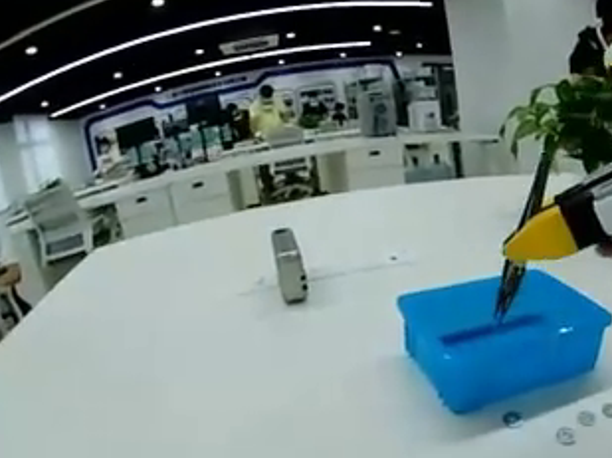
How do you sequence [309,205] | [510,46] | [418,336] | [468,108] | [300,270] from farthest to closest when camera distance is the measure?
[468,108] > [510,46] > [309,205] > [300,270] > [418,336]

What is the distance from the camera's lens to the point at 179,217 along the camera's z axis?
2.632 m

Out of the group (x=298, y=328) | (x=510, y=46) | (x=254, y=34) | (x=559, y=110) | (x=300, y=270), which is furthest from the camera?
(x=254, y=34)

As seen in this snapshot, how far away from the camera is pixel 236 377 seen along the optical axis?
374 mm

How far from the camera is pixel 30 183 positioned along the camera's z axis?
5039mm

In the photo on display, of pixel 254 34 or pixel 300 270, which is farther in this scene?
pixel 254 34

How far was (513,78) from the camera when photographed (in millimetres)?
2640

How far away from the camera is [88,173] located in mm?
5475

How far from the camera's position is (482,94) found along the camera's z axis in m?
3.057

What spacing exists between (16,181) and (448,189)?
584.7 cm

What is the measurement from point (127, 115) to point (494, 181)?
5.360 metres

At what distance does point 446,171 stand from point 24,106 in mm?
5639

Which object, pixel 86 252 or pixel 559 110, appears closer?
pixel 559 110

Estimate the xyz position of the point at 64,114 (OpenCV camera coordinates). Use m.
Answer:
(-3.520, -1.899, 5.316)

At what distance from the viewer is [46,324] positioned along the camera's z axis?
60.0 centimetres

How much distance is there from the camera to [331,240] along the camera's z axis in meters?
0.734

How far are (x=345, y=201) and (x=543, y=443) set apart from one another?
2.721 ft

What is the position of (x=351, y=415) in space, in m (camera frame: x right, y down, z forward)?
(0.036, 0.143, 0.298)

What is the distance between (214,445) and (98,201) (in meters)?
2.706

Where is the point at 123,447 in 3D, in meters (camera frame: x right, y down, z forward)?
(-0.158, 0.176, 0.292)

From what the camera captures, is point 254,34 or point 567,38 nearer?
point 567,38

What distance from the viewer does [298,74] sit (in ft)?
17.483

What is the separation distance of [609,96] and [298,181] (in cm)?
456.6
